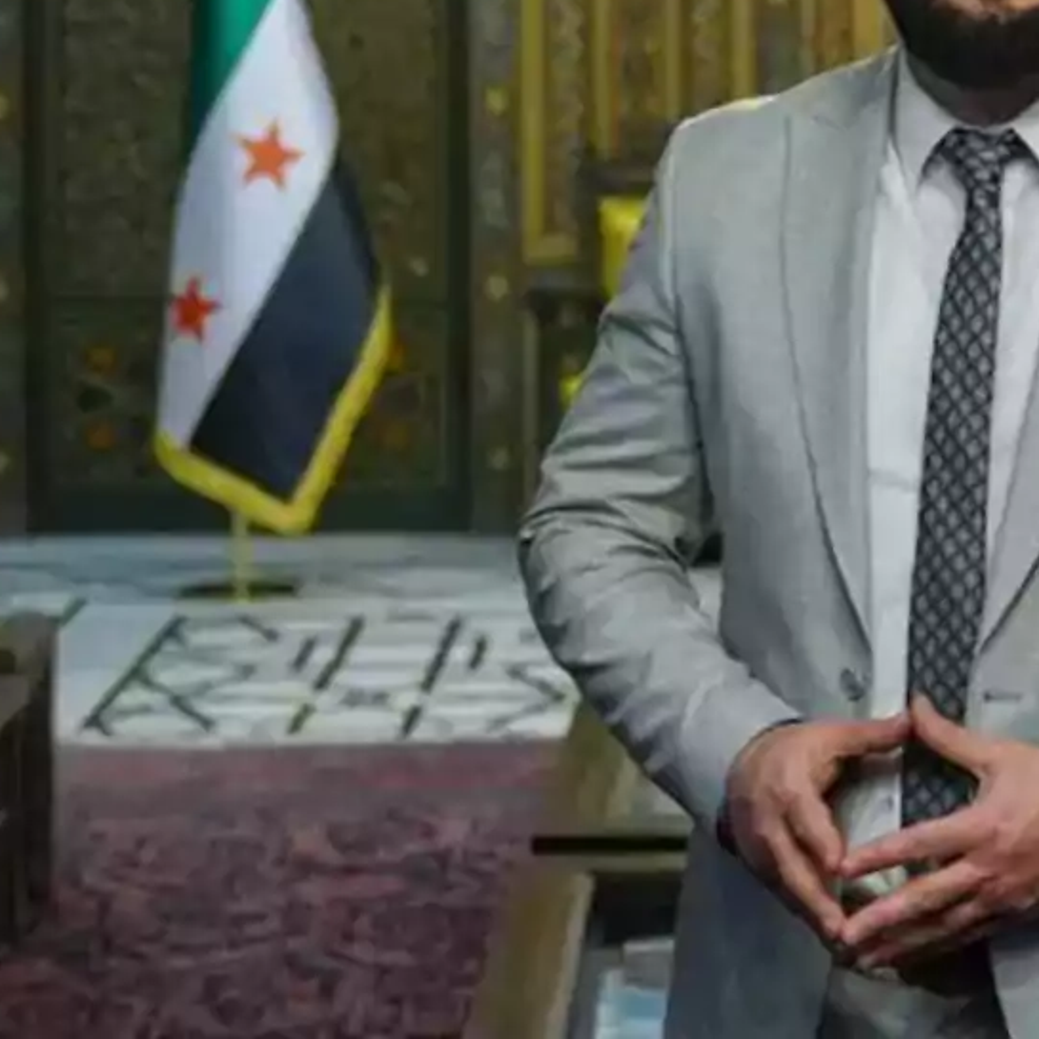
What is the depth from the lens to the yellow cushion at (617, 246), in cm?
895.3
